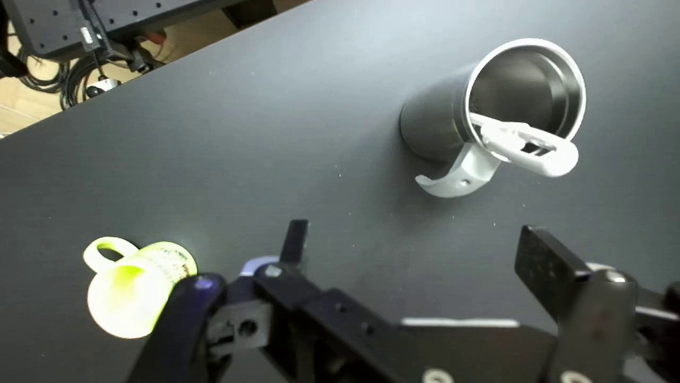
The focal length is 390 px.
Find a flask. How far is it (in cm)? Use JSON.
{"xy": [435, 119], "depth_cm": 35.1}
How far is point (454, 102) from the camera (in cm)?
29.7
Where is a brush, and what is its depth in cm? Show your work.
Position in the image: (510, 143)
Edges: (514, 163), (528, 125)
Size in the image = sqrt((528 - 514)^2 + (163 - 125)^2) = 40 px
Actual size: about 2.5 cm
Depth = focal length * actual size / size in the image = 390 * 2.5 / 40 = 24.4 cm
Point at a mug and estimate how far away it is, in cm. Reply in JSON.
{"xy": [141, 287], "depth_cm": 44.2}
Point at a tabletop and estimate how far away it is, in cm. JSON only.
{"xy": [318, 132], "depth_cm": 49.9}
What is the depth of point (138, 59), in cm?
53.7
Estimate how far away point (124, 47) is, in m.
0.52
